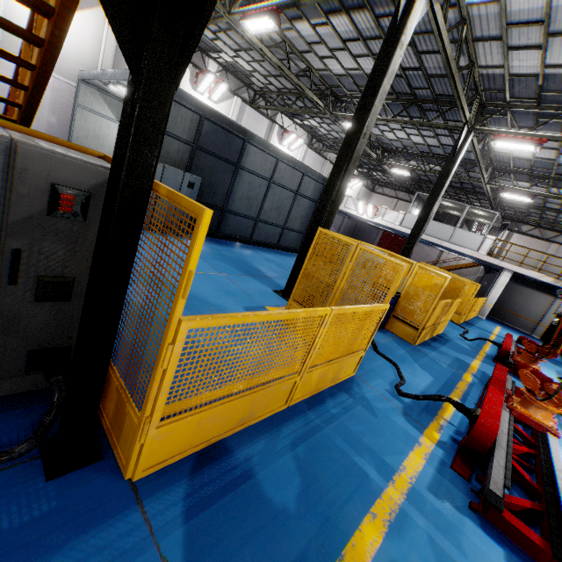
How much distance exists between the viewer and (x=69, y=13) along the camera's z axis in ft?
7.36

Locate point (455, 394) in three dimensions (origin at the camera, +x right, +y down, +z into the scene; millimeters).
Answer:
(3809, 2485, 6141)

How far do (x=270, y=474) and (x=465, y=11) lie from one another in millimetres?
12018

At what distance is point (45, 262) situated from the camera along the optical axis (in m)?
2.27

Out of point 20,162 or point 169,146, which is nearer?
point 20,162

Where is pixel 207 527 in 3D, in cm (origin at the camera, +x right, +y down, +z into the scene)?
(-56, 189, 216)

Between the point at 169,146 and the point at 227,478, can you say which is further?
the point at 169,146

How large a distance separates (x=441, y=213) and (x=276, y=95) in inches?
934

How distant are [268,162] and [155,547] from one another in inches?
500

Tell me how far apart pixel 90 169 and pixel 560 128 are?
661 inches

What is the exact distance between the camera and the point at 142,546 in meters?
1.92

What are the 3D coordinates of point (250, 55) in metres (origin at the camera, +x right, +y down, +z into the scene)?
(-1.69, -12.54, 15.65)

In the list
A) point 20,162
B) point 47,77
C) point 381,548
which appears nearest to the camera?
point 20,162

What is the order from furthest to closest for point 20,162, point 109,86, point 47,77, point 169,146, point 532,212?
point 532,212, point 109,86, point 169,146, point 47,77, point 20,162

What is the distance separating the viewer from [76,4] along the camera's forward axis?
2.19m

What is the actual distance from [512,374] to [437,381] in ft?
16.6

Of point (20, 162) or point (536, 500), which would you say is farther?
point (536, 500)

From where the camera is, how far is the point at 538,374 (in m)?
5.41

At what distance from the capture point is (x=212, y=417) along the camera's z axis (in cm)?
267

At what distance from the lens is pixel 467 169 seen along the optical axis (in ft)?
65.2

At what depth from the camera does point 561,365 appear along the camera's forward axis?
14.2 meters

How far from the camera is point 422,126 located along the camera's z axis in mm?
13219

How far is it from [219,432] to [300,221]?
13.9m
